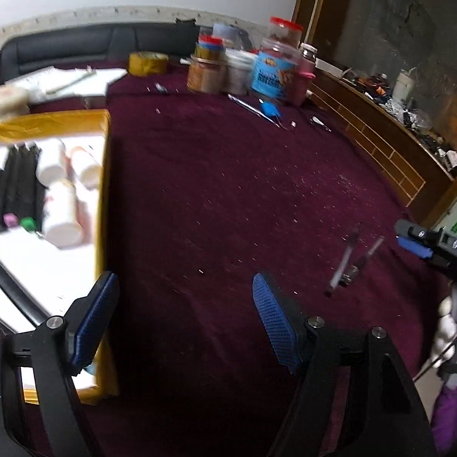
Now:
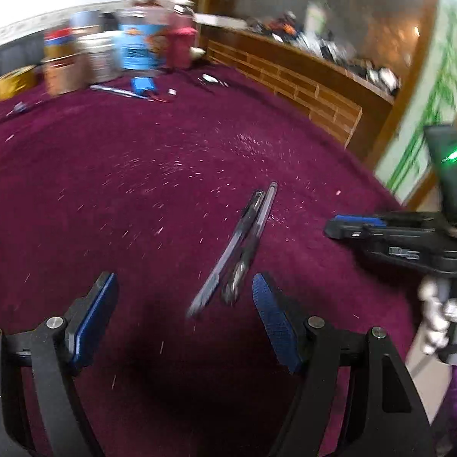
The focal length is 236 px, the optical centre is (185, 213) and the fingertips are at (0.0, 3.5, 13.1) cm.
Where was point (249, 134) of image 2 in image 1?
[346, 177]
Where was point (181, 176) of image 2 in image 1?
[305, 191]
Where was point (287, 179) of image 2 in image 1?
[367, 216]
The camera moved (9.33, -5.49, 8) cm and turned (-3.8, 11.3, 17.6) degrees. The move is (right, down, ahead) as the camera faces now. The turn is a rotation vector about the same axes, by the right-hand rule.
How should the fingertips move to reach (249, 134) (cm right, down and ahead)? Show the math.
In image 1: (346, 177)
Lens distortion: too large to triangulate
Depth ≈ 32.1 cm
Right of the camera ≈ 9.3 cm
Down from the camera ≈ -11.5 cm
From the fingertips = (right, down, depth) − fingertips = (9.3, -11.5, 32.1) − (0.0, 3.5, 13.1) = (9.3, -15.0, 19.0) cm
Between the fingers? no
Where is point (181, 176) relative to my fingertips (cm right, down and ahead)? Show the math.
In image 1: (305, 191)
Lens distortion: too large to triangulate
Depth ≈ 24.6 cm
Right of the camera = (x − centre x) × depth / focal length = (181 − 185) × 24.6 / 236 = -0.4 cm
Down from the camera = (y − centre y) × depth / focal length = (176 − 213) × 24.6 / 236 = -3.9 cm
From the fingertips = (right, down, depth) − fingertips = (-0.4, -3.9, 24.6) − (0.0, 3.5, 13.1) = (-0.4, -7.4, 11.5) cm
Between the fingers? no
